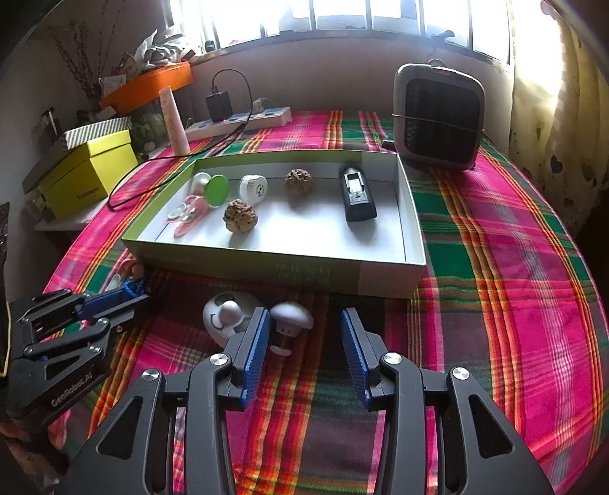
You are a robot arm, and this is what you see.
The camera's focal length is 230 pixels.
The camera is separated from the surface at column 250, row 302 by 5.6 in.
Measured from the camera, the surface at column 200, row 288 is 6.6 in away.
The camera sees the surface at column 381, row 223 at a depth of 7.5 in.
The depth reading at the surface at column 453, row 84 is 6.6 in.
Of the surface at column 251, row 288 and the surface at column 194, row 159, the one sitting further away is the surface at column 194, row 159.
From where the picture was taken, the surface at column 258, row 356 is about 3.6 in away.
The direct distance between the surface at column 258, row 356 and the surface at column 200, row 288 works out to 3.9 in.
